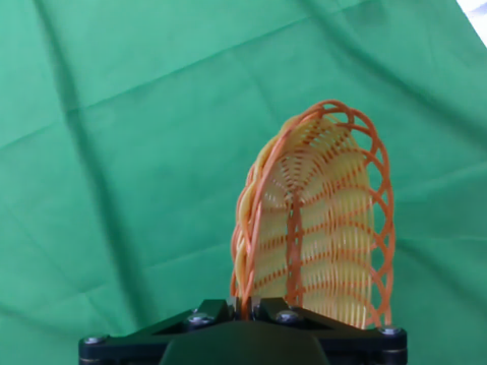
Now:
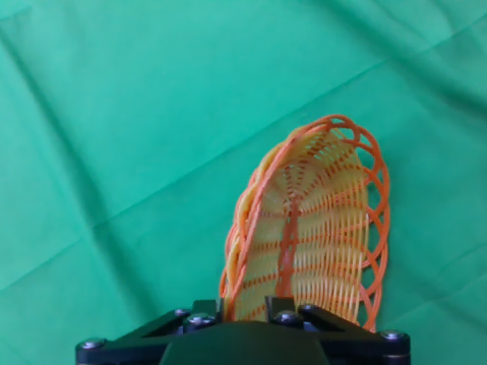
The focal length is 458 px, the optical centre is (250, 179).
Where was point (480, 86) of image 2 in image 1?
[376, 50]
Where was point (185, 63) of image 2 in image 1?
out of view
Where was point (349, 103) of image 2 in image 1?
[273, 47]
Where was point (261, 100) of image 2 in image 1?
[205, 33]
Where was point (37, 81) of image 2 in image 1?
out of view
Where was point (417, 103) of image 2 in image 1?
[325, 55]
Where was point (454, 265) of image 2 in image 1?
hidden
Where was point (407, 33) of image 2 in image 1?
out of view
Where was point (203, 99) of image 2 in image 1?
[160, 24]
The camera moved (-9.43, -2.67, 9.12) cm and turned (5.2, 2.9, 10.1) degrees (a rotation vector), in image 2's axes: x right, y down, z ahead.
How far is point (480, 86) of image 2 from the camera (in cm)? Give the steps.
Match in image 1: (376, 50)
Lens distortion: small
Without the rotation = (376, 50) rotated by (-5.2, -2.9, -10.1) degrees = (329, 78)
Disparity in x = 329 - 480 = -151 px
Pixels from centre = 329 - 250 = 79 px
Depth = (focal length * move right - pixels from centre * move ahead) / disparity = (458 * (-9.43) - 79 * 9.12) / (-151) = (-4318.94 - 720.48) / (-151) = -5039.42 / (-151) = 33.4 cm
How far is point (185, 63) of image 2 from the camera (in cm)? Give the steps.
Match in image 1: out of view, so can't triangulate
Estimated depth: about 36.1 cm
